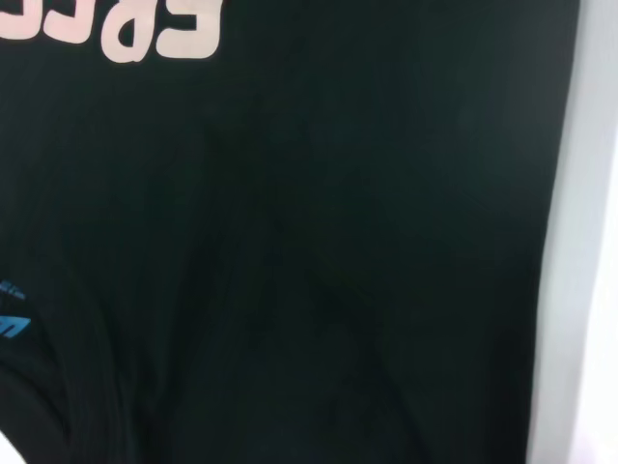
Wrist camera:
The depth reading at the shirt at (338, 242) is 22.9 centimetres.
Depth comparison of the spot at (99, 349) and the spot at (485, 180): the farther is the spot at (99, 349).
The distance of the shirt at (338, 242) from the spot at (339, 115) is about 5.2 centimetres.
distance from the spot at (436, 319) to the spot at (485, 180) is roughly 5.3 centimetres
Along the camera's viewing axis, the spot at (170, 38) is 28.0 centimetres out.
